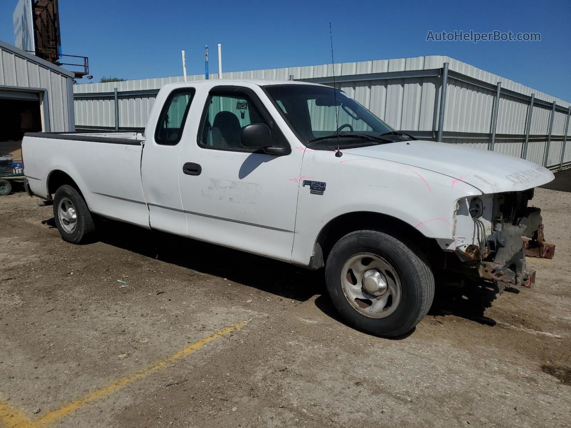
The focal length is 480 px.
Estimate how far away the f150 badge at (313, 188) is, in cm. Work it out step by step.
Edge pixels: (302, 185), (325, 188)
Actual span ≈ 20.1 cm
Span in the image = √((325 - 302)² + (188 - 185)²) = 23 px
Distance = focal length × actual span / span in the image = 480 × 20.1 / 23 = 419.5 cm
